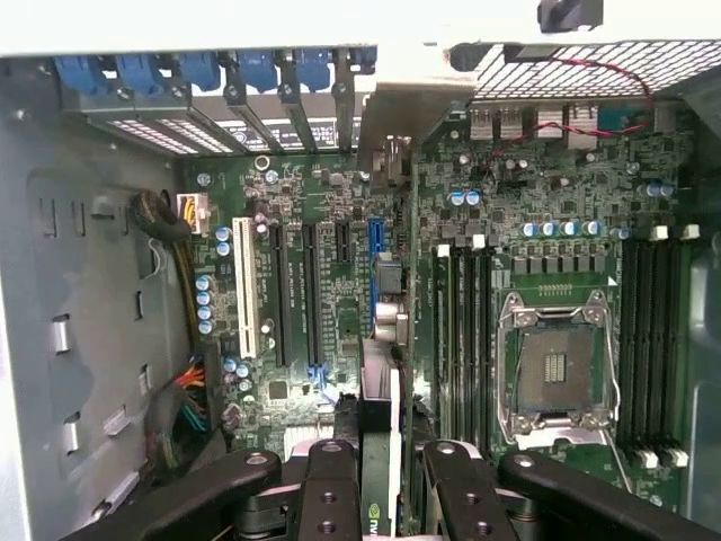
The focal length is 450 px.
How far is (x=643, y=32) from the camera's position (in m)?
0.127

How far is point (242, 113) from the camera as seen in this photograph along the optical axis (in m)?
0.180

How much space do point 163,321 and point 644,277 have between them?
11.77 inches

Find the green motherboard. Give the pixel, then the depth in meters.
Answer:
[316,203], 0.278 meters

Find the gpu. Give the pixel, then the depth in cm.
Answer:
(379, 444), 12.6 cm

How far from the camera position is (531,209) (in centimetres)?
28.1

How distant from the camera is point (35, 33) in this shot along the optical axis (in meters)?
0.122

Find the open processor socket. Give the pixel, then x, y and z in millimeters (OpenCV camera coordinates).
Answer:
[557,367], at (131, 61, 292)

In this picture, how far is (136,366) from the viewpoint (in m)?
0.219

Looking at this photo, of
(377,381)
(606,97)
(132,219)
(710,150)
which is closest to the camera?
(377,381)

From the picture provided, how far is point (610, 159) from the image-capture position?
0.916 ft

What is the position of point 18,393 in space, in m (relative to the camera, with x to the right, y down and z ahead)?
(-0.109, 0.038, 0.140)

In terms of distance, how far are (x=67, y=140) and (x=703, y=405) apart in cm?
38.0

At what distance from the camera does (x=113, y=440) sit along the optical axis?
194 millimetres

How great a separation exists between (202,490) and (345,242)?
19.9 cm

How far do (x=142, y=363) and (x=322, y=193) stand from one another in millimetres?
140

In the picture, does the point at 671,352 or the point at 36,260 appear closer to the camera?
the point at 36,260

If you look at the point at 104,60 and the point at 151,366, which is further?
the point at 151,366

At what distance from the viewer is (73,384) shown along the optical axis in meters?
0.168

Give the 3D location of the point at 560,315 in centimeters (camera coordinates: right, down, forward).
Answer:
(13.0, 2.5, 28.5)
